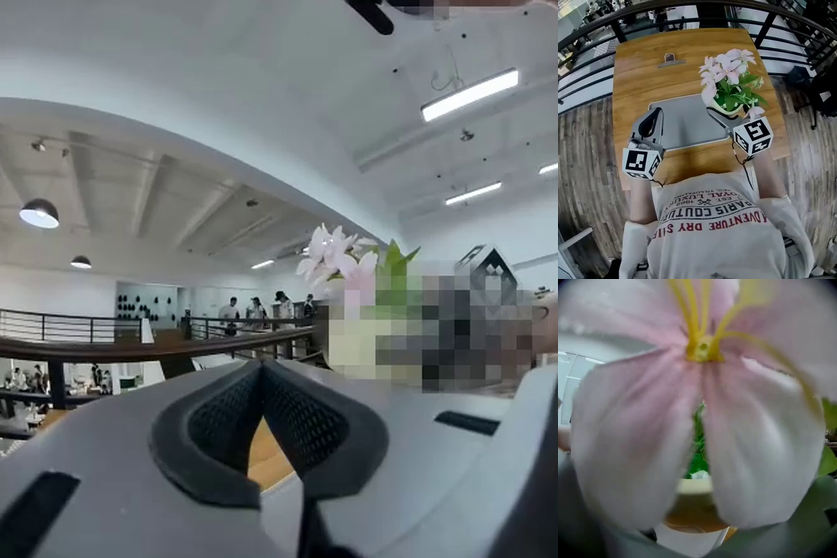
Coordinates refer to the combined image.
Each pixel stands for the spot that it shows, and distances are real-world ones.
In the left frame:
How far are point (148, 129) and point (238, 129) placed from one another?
0.723 meters

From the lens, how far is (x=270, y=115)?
1602mm

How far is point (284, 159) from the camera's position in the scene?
5.214 feet

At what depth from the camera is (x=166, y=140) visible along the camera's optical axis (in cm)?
90.0

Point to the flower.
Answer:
[351,263]

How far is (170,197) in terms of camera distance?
3904 mm

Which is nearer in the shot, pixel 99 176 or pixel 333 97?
pixel 333 97

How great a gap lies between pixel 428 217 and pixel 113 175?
26.048ft

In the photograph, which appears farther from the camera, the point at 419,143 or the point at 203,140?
the point at 419,143

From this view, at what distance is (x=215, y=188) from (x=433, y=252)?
19.407 ft

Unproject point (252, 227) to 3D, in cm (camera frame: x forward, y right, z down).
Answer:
(536.2, -72.5, -146.8)

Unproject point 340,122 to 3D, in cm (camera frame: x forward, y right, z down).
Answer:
(234.7, 96.7, -229.4)

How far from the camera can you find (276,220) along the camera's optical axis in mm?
5174

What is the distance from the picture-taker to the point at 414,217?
5085 millimetres

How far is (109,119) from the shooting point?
0.635 meters

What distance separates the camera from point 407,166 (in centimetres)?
326.0

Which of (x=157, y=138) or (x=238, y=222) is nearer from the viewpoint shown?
(x=157, y=138)

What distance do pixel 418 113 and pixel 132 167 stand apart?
4972mm
